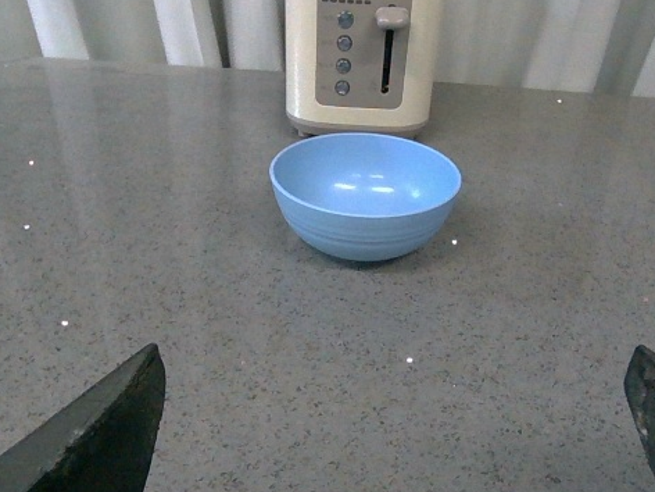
Which object lies further away from the lens, the spot at (x=58, y=113) or the spot at (x=558, y=346)? Tell me briefly. The spot at (x=58, y=113).
What depth does the camera see the spot at (x=335, y=455) at (cm)? Tell me briefly. 25.3 cm or so.
How much greater is the camera distance to the spot at (x=60, y=261) than to the spot at (x=260, y=324) (cm)? Tell me briefly. Roughly 5.4 cm farther from the camera.
closer one? the spot at (x=58, y=313) / the spot at (x=61, y=259)
Tell me briefly. Going with the spot at (x=58, y=313).
What's the 3D distance the spot at (x=260, y=324) to the spot at (x=60, y=261) (cm)? Tell me briefly. About 15.9 cm, straight-line.
